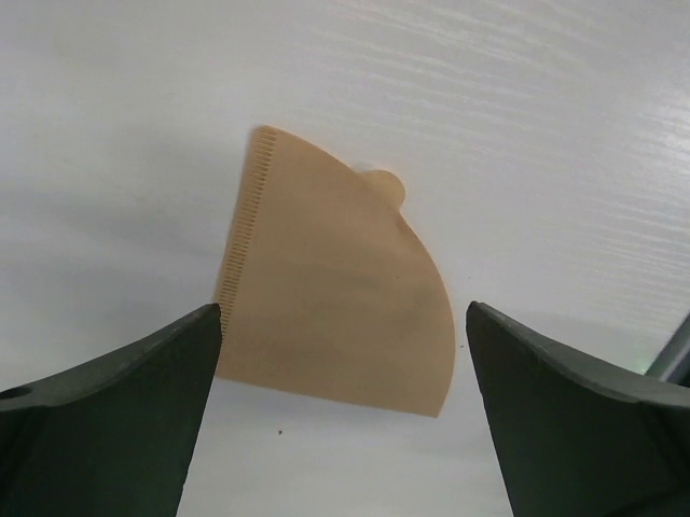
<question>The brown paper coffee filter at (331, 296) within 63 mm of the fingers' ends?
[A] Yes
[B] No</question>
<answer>[A]</answer>
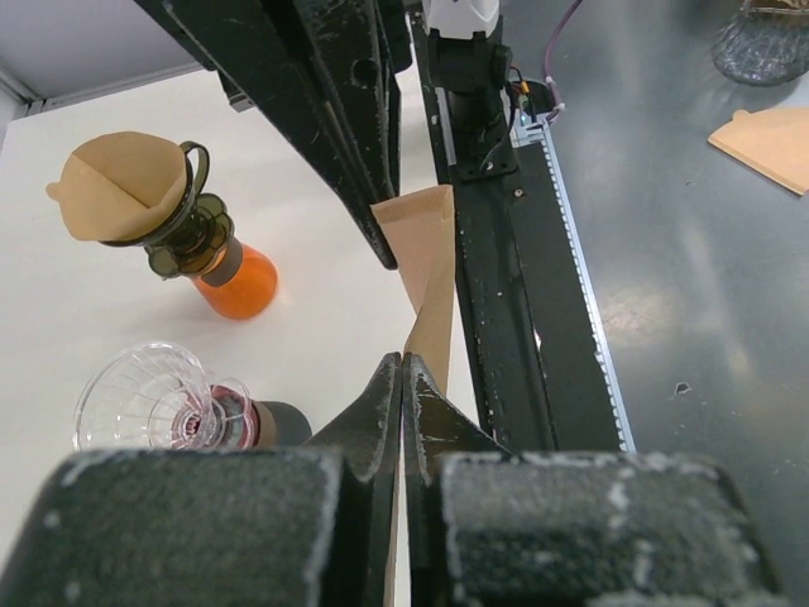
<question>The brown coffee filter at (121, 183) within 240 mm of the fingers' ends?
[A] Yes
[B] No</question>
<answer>[B]</answer>
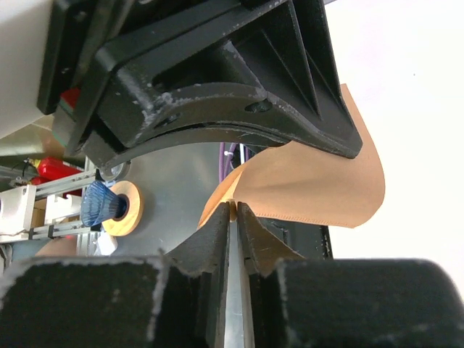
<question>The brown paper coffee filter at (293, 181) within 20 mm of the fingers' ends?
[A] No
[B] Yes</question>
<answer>[A]</answer>
